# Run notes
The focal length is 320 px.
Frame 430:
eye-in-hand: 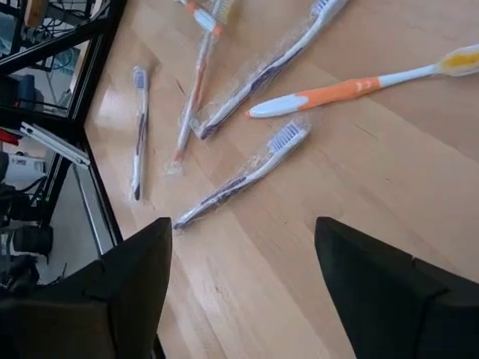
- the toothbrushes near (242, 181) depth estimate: 27.9 centimeters
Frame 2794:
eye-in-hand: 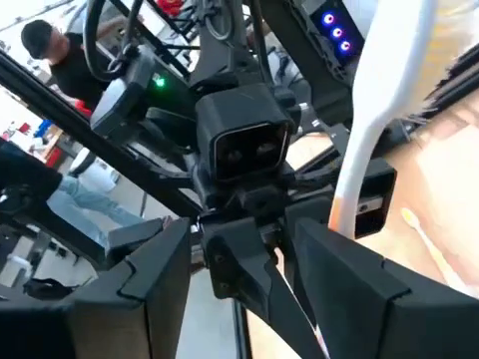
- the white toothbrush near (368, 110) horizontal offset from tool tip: 2.4 centimeters to the right
